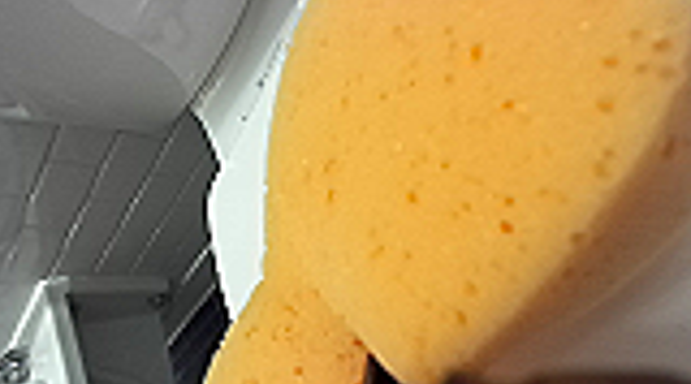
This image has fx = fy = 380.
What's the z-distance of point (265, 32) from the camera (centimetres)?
Maybe 36.9 centimetres.
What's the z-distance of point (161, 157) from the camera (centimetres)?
Maybe 68.9 centimetres.
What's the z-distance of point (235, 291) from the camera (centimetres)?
Maybe 29.3 centimetres.
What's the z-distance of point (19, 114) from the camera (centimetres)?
Maybe 36.8 centimetres.
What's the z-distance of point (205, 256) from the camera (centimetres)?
Maybe 99.6 centimetres.
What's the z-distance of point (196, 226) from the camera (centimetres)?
Maybe 88.9 centimetres.
